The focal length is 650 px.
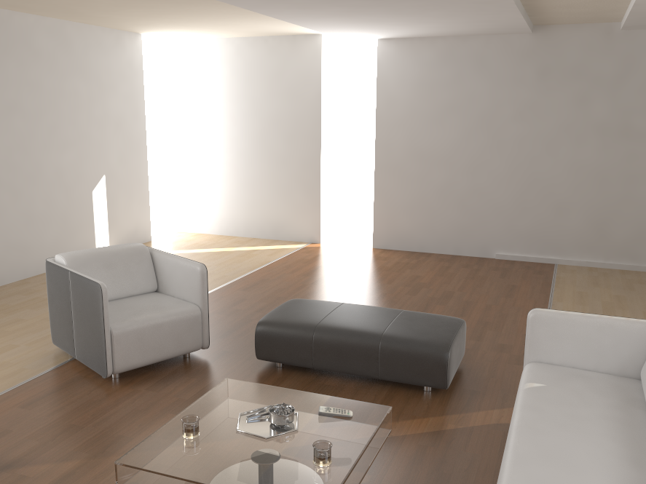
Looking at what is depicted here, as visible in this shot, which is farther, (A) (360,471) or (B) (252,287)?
(B) (252,287)

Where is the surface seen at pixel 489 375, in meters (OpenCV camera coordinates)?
(1.08, 0.87, 4.21)

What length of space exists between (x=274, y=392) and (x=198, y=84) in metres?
6.21

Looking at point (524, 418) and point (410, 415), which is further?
point (410, 415)

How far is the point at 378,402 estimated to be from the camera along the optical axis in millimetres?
3794

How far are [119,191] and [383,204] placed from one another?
320 cm

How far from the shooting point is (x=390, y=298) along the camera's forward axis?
593 cm

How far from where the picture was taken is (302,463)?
8.43 ft

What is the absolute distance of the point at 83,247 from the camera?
23.8 feet

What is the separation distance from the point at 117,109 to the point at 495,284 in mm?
4743

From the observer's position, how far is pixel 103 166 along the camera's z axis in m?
7.47

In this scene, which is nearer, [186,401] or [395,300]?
[186,401]

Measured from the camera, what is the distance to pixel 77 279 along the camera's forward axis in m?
4.07

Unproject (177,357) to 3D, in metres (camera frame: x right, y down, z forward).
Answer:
(-1.01, 0.80, 4.46)

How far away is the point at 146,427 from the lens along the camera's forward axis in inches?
137

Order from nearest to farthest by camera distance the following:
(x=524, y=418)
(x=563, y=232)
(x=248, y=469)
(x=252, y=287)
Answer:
(x=248, y=469) → (x=524, y=418) → (x=252, y=287) → (x=563, y=232)

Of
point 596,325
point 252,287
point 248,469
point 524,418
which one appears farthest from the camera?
point 252,287

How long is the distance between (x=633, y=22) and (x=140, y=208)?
5860mm

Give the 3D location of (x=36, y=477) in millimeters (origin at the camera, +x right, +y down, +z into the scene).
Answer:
(-1337, 1096, 2996)

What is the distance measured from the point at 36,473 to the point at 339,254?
5.03m

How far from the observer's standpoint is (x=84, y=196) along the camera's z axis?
7.21 metres

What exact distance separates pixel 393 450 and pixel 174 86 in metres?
6.70

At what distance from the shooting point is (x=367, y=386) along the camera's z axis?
4024 mm
